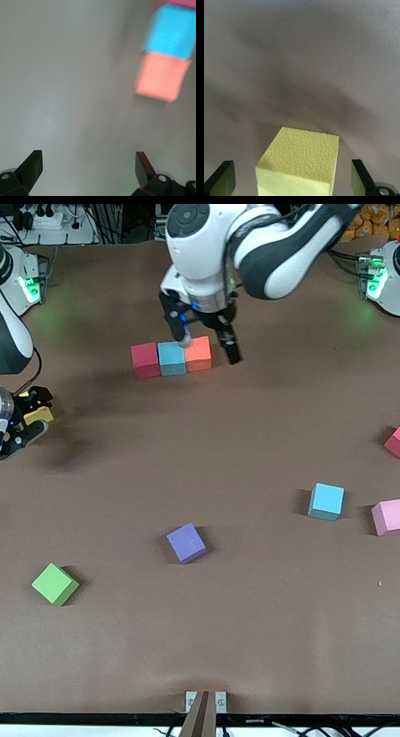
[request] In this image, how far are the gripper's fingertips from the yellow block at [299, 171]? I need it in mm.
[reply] 16 millimeters
